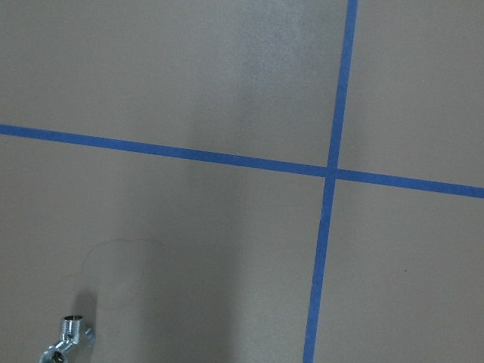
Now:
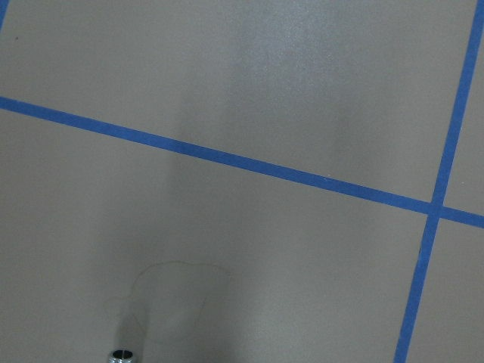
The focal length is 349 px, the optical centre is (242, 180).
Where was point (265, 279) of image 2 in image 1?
[193, 246]
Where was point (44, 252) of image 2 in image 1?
[7, 242]
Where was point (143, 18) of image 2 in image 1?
[72, 41]
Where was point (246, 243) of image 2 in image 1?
[174, 218]
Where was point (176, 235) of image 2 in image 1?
[115, 217]
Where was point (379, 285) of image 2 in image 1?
[290, 241]
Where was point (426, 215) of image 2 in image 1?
[323, 178]
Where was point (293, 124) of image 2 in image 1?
[204, 114]
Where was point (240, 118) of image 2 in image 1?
[159, 114]
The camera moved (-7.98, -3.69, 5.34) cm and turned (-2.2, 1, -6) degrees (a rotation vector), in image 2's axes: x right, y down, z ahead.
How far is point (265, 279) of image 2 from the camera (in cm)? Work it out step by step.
Same point in image 1: (193, 246)
Lens distortion: small
Corrected for the turn = (193, 246) rotated by (2.2, -1, 6) degrees = (181, 227)
Disparity in x = 181 - 265 = -84 px
Pixels from centre = 181 - 242 = -61 px
Depth = (focal length × move right - pixels from centre × move ahead) / disparity = (349 × (-7.98) - (-61) × 5.34) / (-84) = (-2785.02 - (-325.74)) / (-84) = -2459.28 / (-84) = 29.3 cm
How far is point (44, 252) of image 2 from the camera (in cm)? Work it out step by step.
Same point in image 1: (7, 242)
Lens distortion: small
Corrected for the turn = (7, 242) rotated by (2.2, -1, 6) degrees = (-5, 204)
Disparity in x = -5 - 44 = -49 px
Pixels from centre = -5 - 242 = -247 px
Depth = (focal length × move right - pixels from centre × move ahead) / disparity = (349 × (-7.98) - (-247) × 5.34) / (-49) = (-2785.02 - (-1318.98)) / (-49) = -1466.04 / (-49) = 29.9 cm
